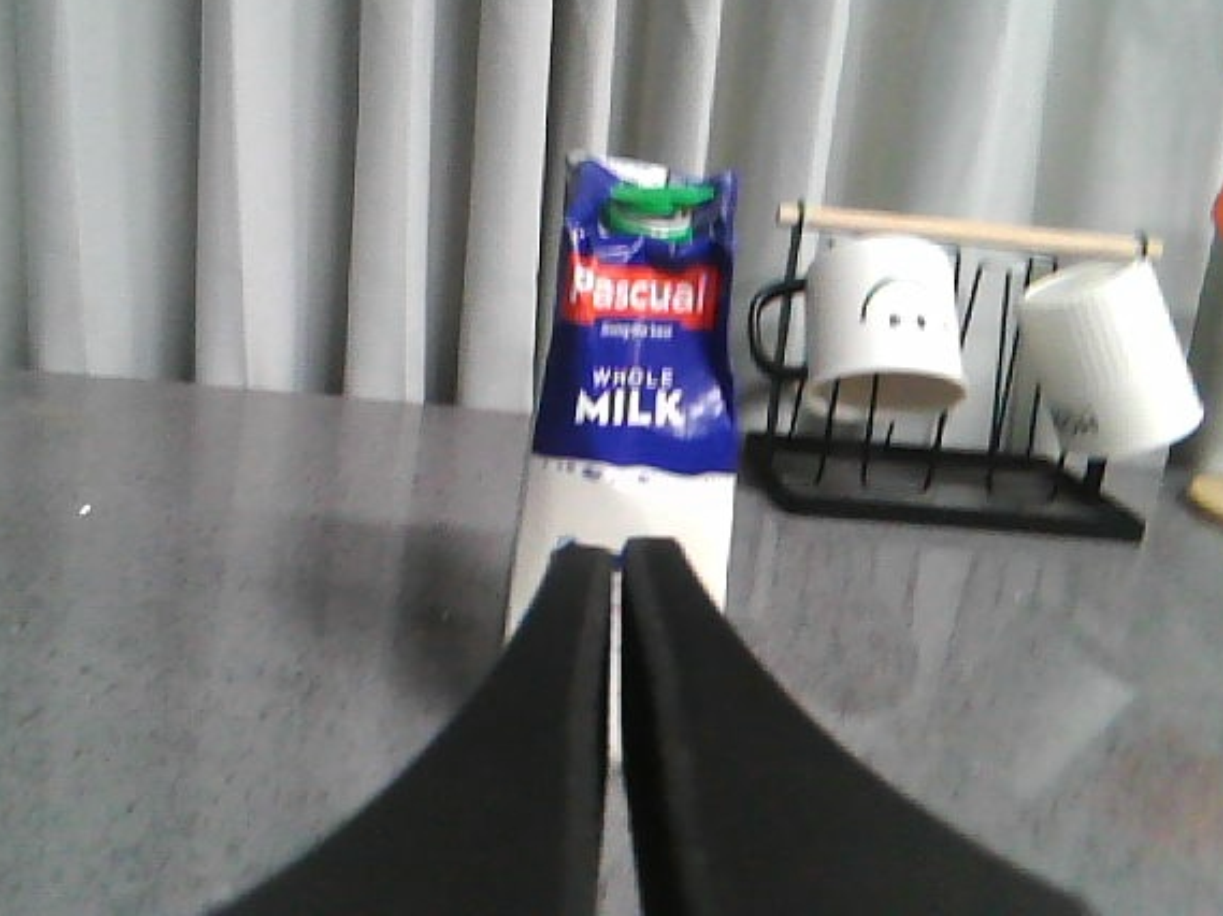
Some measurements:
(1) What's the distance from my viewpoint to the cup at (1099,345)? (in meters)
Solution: 0.609 m
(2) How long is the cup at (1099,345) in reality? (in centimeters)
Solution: 11.8 cm
